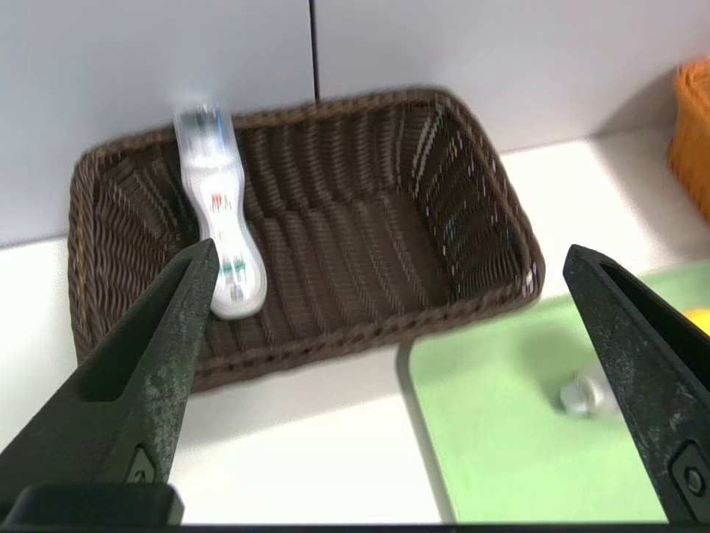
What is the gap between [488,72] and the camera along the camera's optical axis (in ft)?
1.28

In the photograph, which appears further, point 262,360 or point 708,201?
point 708,201

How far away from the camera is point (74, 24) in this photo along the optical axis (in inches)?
11.14

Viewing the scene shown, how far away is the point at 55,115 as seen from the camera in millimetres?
332

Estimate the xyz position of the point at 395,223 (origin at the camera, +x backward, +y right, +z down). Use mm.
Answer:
(-434, 36, -39)

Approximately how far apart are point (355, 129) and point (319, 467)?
0.26 m

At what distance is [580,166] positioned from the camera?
486 mm

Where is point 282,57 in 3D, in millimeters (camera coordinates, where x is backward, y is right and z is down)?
(-336, -51, -147)

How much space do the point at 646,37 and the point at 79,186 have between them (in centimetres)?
46.4

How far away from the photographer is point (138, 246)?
369 mm

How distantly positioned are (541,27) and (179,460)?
42.2cm

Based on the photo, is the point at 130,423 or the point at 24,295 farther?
the point at 24,295

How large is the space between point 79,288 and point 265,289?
127mm

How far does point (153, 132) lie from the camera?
14.03 inches

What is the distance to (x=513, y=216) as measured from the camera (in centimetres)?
33.2

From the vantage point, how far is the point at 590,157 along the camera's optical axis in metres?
0.49

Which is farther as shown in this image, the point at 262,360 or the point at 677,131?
the point at 677,131

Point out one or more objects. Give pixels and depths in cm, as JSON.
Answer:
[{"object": "basket", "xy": [354, 222], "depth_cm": 43.3}, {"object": "bottle", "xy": [216, 208], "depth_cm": 33.7}]
